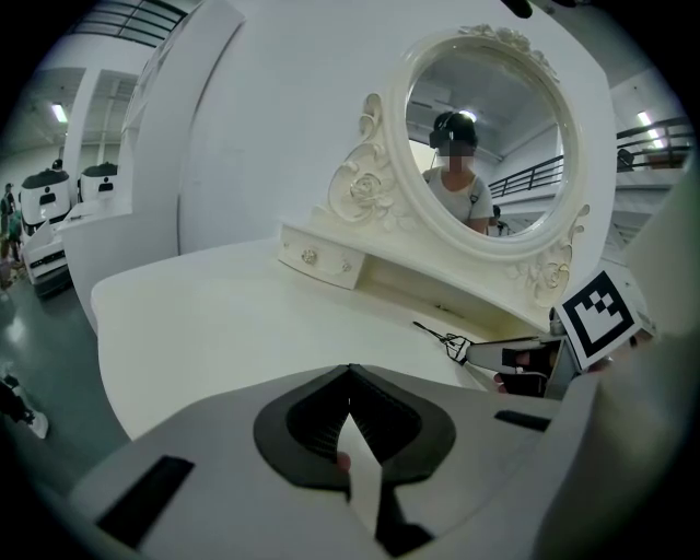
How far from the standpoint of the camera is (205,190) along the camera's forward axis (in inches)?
19.87

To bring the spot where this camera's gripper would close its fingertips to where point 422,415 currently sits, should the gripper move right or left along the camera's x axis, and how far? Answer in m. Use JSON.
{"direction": "right", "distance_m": 0.020}

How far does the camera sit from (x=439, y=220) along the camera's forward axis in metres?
0.30

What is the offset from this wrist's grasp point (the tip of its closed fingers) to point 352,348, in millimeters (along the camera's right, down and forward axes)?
(-2, 20, 66)

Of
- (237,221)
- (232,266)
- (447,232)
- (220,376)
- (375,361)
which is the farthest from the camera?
(237,221)

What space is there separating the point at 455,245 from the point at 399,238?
121mm

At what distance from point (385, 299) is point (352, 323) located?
11.9 centimetres

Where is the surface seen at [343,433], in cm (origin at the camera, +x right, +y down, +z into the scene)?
(-0.3, 10.9, 9.5)

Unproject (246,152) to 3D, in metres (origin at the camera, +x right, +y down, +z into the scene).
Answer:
(-0.320, -0.411, 0.396)

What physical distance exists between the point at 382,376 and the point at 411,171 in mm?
366

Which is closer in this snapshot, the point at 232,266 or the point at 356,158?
the point at 232,266

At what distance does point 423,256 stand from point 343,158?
0.935 ft

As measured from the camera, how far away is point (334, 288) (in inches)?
11.44

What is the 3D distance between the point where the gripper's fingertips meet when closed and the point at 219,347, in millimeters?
125

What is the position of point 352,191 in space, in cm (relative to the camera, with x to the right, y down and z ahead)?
(1.1, -19.5, 33.1)

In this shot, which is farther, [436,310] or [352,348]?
[436,310]

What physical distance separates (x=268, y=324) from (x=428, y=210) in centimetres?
34.4

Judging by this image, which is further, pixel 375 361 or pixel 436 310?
pixel 436 310

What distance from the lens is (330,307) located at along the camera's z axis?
23.4 centimetres

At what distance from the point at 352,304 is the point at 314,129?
0.42 metres

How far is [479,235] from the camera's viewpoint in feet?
0.94

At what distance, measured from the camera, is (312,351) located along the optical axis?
0.16m

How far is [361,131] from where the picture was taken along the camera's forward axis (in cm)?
29.0

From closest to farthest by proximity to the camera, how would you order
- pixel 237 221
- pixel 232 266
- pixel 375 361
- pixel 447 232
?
1. pixel 375 361
2. pixel 232 266
3. pixel 447 232
4. pixel 237 221

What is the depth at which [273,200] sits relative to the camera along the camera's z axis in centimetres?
41.1

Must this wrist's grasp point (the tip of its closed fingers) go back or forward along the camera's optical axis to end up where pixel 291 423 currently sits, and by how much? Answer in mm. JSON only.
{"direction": "back", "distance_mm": 61}

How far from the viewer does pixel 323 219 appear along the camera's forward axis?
1.229 ft
